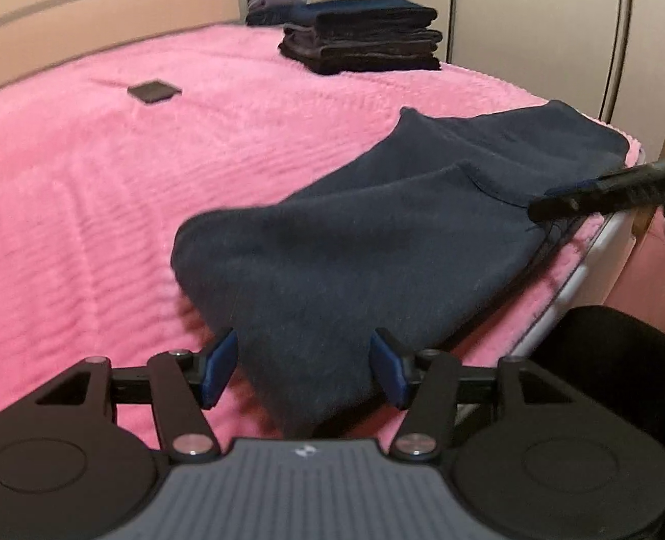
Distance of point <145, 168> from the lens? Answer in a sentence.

The estimated depth of point <145, 168> from the camera is 39.5cm.

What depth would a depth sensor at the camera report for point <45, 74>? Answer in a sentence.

The camera sees point <45, 74> at a depth of 101.1cm.

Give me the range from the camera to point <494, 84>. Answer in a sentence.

The scene depth at point <494, 84> is 70.6cm.

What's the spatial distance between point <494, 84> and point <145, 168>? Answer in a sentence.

In the real scene, point <494, 84> and point <145, 168> are separated by 71.6cm, point to point.

